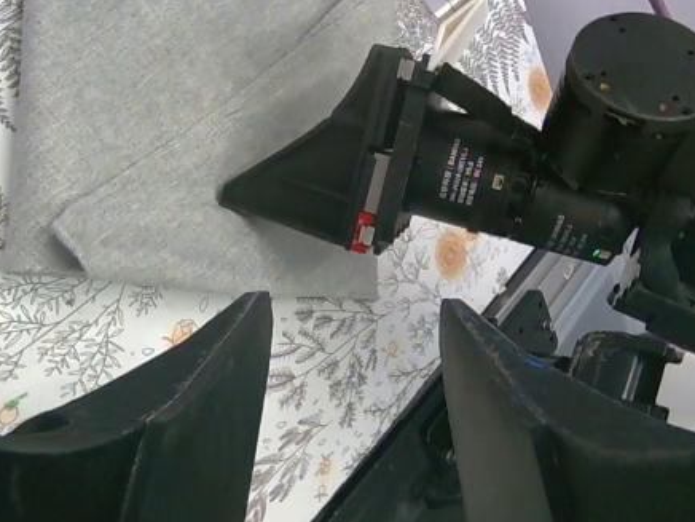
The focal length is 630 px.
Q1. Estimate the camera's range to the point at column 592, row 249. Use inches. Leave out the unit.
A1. 11.6

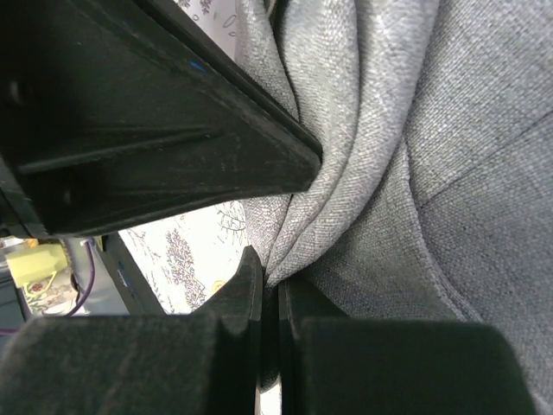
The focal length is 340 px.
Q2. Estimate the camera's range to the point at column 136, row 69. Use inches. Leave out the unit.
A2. 3.1

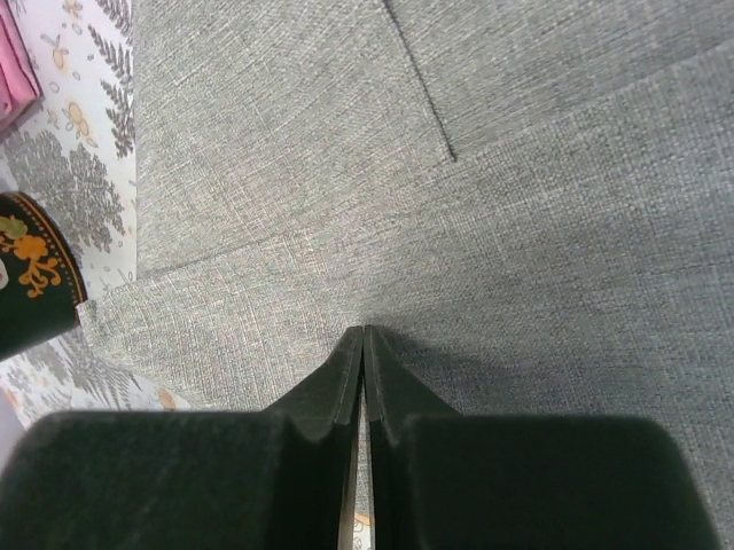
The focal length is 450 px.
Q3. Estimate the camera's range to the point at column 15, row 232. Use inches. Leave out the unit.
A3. 10.5

